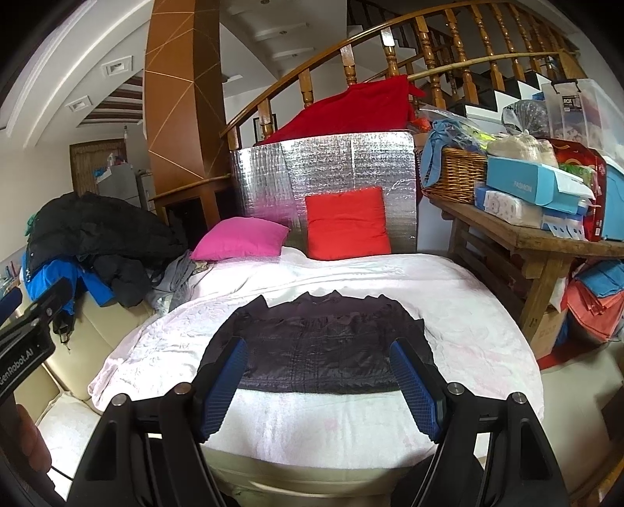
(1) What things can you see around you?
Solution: Bed, pillows, dark garment, foil board, basket, wooden table, boxes, piled clothes, staircase.
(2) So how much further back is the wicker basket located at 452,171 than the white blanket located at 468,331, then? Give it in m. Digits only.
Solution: 0.213
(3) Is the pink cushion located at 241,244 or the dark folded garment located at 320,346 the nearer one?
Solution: dark folded garment
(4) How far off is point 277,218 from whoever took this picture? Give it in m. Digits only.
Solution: 1.336
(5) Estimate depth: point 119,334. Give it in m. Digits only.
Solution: 0.627
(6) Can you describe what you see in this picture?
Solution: A dark garment is laid out on a white-covered bed with two bright pillows, with a curved wooden staircase behind it and a cluttered wooden table to the right.
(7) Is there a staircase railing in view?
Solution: Yes, there is.
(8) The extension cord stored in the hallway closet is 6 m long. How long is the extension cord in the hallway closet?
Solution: The extension cord in the hallway closet is 6 m long.
